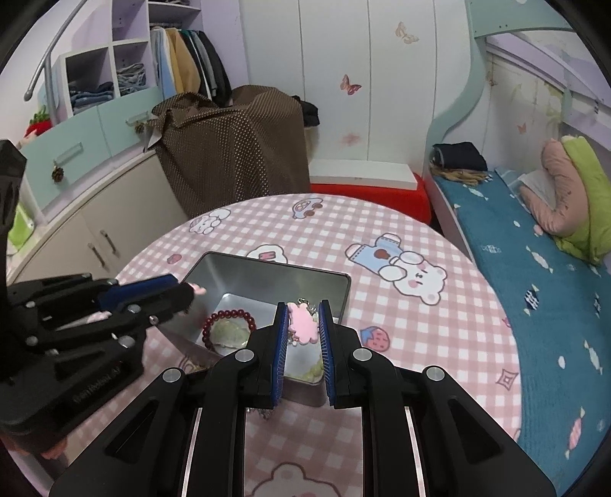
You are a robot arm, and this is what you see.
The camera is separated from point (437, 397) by 5.0 cm.
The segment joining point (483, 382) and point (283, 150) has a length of 98.9 cm.
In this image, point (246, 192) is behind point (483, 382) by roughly 67.7 cm.
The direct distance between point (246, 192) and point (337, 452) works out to 82.2 cm.
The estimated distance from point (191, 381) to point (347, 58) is 153.2 cm.
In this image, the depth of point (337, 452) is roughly 13.5 cm.
